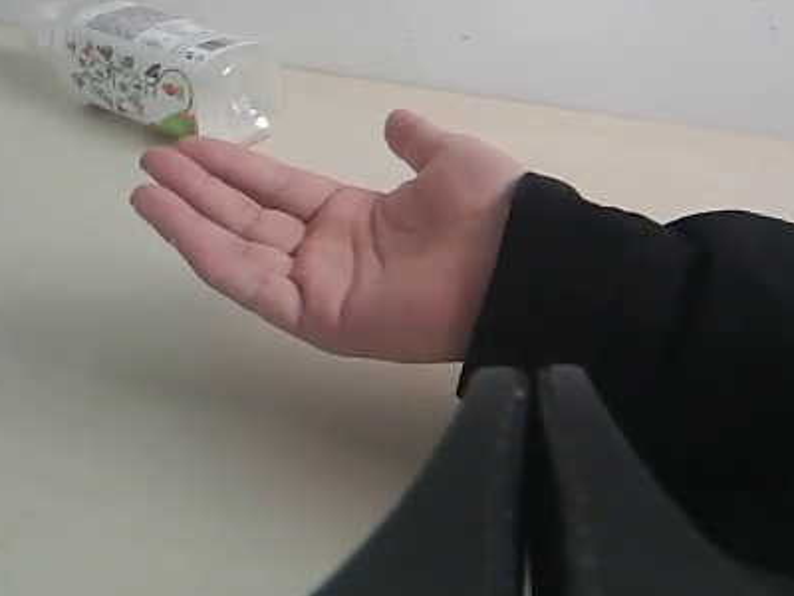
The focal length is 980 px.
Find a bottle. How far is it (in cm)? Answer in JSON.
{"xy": [181, 76], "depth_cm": 56.9}
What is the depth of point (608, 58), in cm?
69.5
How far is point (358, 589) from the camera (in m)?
0.071
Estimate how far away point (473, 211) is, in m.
0.312
